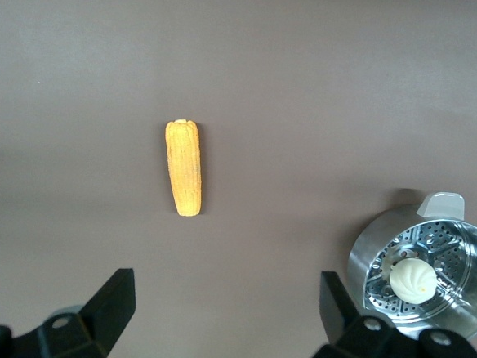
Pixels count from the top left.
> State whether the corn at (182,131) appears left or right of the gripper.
Left.
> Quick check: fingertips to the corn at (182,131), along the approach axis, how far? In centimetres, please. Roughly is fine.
33 centimetres.
